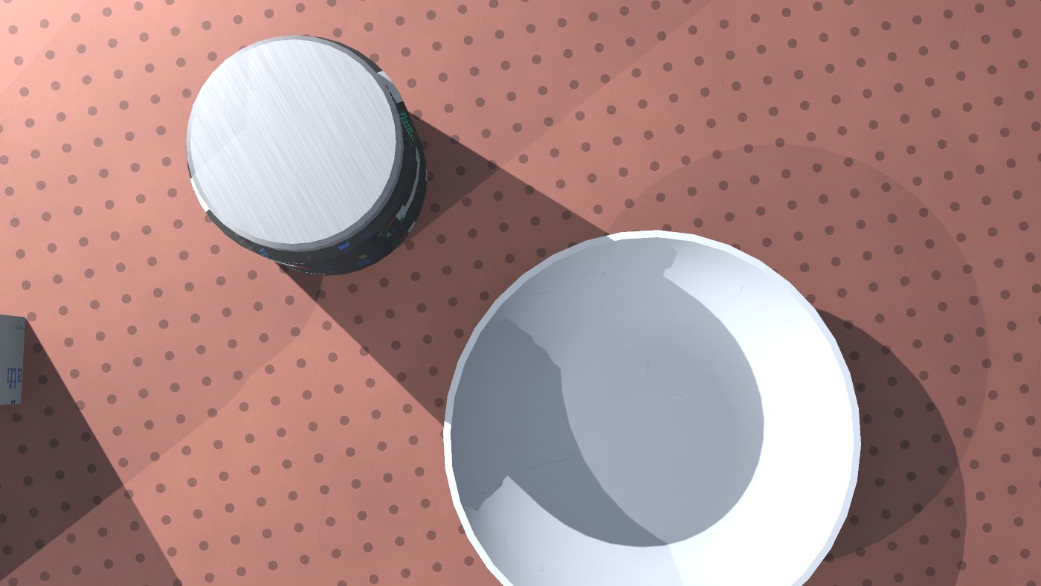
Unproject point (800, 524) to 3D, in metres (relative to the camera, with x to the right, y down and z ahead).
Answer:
(0.118, 0.098, 0.722)

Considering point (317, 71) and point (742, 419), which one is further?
point (742, 419)

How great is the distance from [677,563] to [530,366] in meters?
0.105

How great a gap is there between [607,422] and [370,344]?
109mm

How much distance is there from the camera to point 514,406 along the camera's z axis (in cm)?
73.5

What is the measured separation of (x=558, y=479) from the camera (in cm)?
73.9

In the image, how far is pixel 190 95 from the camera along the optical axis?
0.750 m

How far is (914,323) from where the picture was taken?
0.746 m

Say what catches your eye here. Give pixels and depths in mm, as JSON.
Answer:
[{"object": "bowl", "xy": [651, 422], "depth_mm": 740}]

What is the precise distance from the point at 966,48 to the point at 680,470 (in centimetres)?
22.4

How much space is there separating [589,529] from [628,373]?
6.9 centimetres

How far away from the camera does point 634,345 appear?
0.742 metres

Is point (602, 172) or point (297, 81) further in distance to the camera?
point (602, 172)

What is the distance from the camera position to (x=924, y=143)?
2.460 feet

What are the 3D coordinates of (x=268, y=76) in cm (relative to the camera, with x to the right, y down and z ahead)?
(-9.3, -8.0, 62.9)

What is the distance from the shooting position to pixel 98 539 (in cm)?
74.2

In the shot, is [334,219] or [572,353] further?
[572,353]

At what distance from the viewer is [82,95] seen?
750 mm
